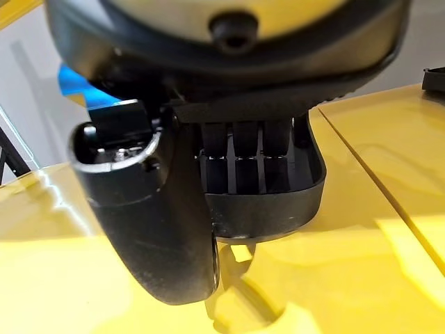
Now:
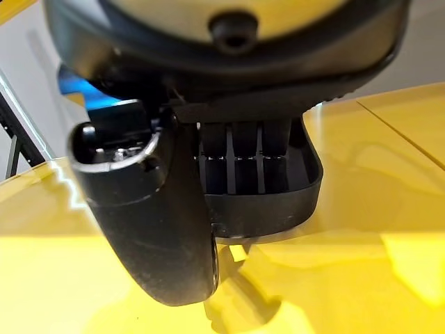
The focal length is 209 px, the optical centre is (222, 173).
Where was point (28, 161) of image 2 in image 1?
[14, 171]
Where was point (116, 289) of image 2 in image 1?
[79, 281]
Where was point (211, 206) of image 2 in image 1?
on the gripper
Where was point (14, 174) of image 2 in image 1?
[0, 184]
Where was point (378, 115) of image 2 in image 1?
[330, 121]
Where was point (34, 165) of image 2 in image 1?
[19, 175]
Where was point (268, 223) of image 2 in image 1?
on the gripper
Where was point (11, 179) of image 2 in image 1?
out of view
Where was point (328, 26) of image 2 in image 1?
on the gripper
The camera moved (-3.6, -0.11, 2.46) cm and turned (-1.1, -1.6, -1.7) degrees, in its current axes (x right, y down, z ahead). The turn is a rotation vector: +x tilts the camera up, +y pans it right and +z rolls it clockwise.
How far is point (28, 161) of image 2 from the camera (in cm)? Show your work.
In image 1: (14, 171)
Lens distortion: small
Without the rotation = (14, 171) rotated by (1.1, 1.6, 1.7) degrees = (25, 161)
Shift in x = 25 - 28 = -3 px, too small to triangulate
Depth ≈ 64.6 cm
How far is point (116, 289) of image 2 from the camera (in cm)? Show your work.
In image 1: (79, 281)
Lens distortion: small
Without the rotation = (79, 281) rotated by (1.1, 1.6, 1.7) degrees = (86, 270)
Shift in x = 86 - 116 = -30 px
Pixels from centre = 86 - 222 = -136 px
Depth = (focal length × move right - pixels from centre × move ahead) / shift = (209 × (-3.6) - (-136) × 2.46) / (-30) = (-752.4 - (-334.56)) / (-30) = -417.84 / (-30) = 13.9 cm
